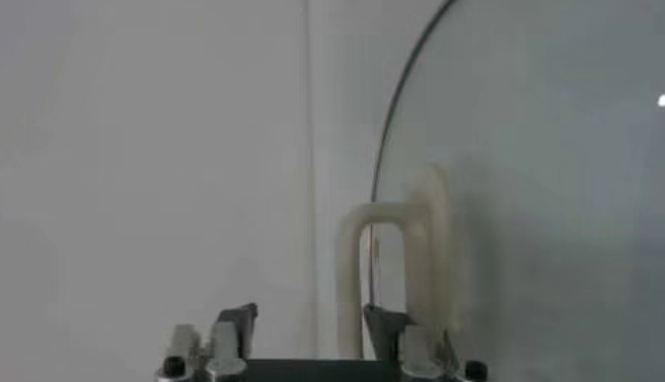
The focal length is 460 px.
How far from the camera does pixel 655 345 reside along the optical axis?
0.505 ft

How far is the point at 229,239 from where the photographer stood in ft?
1.724

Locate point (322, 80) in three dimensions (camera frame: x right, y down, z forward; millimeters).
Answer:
(-12, -115, 488)

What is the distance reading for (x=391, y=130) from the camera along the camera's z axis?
317 mm

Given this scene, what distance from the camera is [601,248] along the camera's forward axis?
17.0 cm

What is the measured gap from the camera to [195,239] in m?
0.517

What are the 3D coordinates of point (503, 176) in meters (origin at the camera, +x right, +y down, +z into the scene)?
(0.075, -0.006, 0.210)

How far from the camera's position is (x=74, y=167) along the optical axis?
49.1 cm

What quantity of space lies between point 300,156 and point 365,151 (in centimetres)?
19.1

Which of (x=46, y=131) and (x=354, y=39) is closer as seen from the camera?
(x=354, y=39)

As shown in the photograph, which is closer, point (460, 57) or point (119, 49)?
point (460, 57)

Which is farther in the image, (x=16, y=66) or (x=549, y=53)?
(x=16, y=66)

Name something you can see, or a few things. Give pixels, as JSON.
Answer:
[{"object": "cream handle", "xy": [410, 239]}, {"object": "glass cover", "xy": [572, 225]}]

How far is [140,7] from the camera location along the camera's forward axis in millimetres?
515

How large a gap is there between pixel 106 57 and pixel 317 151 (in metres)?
0.260

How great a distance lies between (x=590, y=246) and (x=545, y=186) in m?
0.028

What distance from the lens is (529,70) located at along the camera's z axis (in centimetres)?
19.0

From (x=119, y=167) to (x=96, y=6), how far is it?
18.4cm
